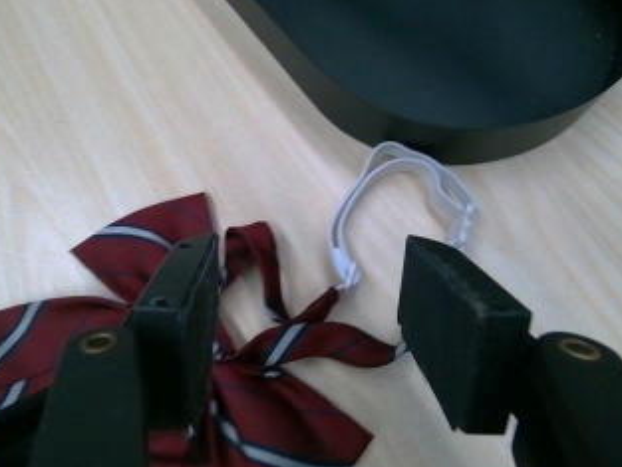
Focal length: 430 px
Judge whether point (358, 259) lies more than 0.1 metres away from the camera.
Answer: yes
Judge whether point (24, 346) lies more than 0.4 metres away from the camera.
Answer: no
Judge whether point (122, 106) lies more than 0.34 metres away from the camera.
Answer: no
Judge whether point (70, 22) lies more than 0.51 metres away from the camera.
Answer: no
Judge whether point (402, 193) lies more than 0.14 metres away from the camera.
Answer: yes
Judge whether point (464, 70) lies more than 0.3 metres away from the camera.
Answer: no
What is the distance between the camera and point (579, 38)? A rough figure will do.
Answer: 0.21 metres from the camera.
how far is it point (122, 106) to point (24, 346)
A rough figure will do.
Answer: 0.12 metres
